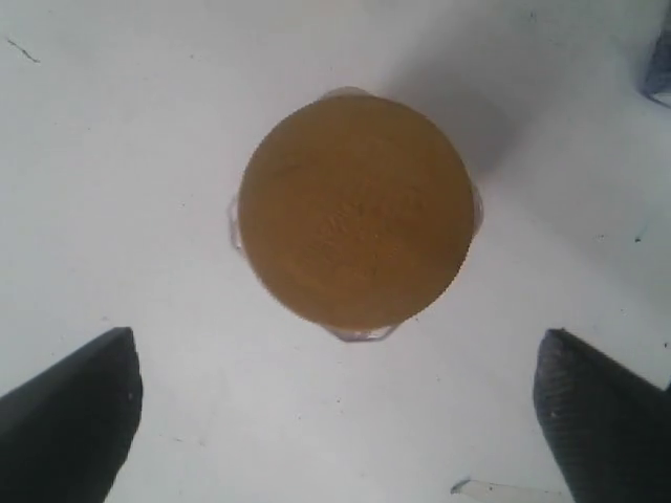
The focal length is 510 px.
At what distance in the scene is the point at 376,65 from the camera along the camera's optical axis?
0.363 metres

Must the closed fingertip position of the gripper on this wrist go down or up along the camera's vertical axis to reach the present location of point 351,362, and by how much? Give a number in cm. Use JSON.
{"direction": "down", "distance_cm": 6.1}

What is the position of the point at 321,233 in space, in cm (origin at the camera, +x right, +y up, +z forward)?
(-0.5, -0.2, 20.5)

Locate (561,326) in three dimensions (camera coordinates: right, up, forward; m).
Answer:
(0.154, -0.067, 0.354)

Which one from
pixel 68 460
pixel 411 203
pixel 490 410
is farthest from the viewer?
pixel 490 410

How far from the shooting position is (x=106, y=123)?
36.8 cm

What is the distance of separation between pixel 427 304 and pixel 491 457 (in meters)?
0.207

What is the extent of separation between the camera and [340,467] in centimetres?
35.8

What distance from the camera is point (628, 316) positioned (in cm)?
35.2

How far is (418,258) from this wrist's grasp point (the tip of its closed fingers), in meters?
0.092

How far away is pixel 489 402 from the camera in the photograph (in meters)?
0.354

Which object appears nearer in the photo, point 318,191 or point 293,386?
point 318,191

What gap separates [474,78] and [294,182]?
8.32 inches

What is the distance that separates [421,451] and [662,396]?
0.295 metres

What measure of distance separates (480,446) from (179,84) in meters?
0.326

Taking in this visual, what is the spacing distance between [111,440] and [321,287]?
0.109 metres

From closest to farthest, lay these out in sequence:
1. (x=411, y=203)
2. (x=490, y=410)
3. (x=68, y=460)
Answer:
(x=68, y=460), (x=411, y=203), (x=490, y=410)

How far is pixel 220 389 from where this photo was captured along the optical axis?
362 mm

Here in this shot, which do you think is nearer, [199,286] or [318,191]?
[318,191]

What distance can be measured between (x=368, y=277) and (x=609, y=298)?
23.0 centimetres

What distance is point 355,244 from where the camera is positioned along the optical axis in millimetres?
205

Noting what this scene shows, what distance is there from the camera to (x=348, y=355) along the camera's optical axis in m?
0.360

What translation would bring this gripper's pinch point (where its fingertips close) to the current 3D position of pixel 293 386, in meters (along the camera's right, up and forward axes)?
(-0.031, -0.078, 0.241)

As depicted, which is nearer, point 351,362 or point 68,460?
point 68,460

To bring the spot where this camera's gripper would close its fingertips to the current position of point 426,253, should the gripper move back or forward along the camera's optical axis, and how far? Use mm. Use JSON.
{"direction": "forward", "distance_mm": 84}

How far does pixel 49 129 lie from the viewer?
0.369 m

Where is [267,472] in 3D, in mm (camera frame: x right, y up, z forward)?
(-46, -169, 360)
